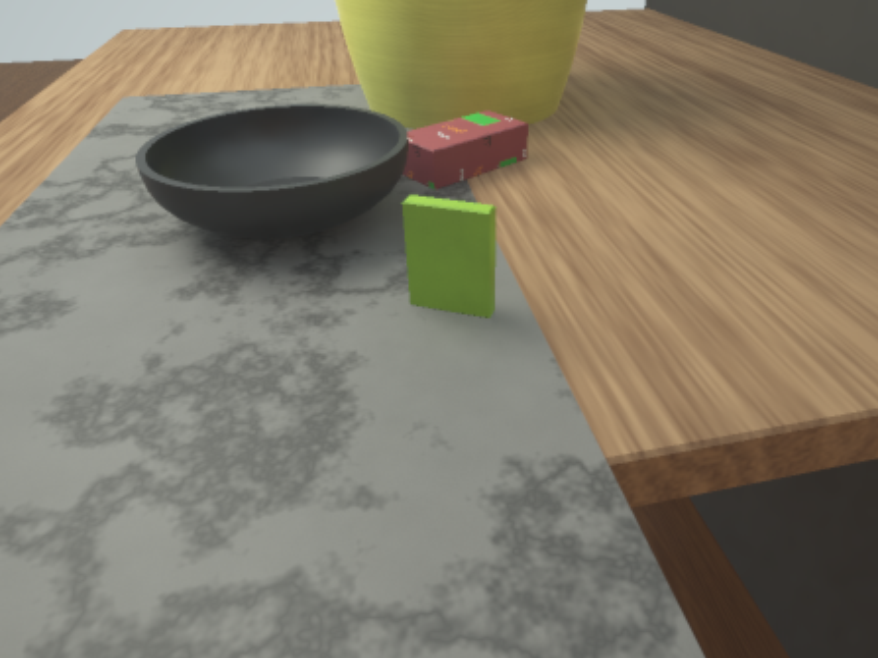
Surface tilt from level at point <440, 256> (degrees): 90
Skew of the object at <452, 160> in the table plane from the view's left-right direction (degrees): 39
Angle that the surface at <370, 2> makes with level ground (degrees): 84
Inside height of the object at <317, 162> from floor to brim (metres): 0.04
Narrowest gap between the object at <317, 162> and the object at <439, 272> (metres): 0.06
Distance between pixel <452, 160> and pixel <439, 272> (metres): 0.16
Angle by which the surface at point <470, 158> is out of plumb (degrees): 0
